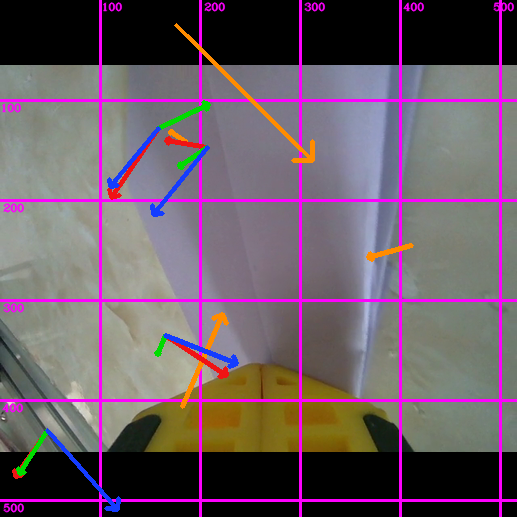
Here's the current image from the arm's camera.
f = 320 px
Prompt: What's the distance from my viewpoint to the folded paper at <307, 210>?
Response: 7.7 centimetres.

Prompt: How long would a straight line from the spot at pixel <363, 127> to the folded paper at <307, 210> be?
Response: 2.2 centimetres.

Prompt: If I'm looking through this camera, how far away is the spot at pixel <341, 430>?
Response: 5.9 centimetres.

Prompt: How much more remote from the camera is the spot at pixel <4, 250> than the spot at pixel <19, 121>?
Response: 4.8 centimetres.

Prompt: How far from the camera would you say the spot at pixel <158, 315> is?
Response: 12.4 centimetres.

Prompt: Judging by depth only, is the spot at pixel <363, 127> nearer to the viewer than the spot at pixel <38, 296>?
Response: Yes.

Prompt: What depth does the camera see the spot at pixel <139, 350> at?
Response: 13.6 centimetres.

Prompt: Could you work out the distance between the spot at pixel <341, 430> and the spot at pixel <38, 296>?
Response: 20.6 centimetres.

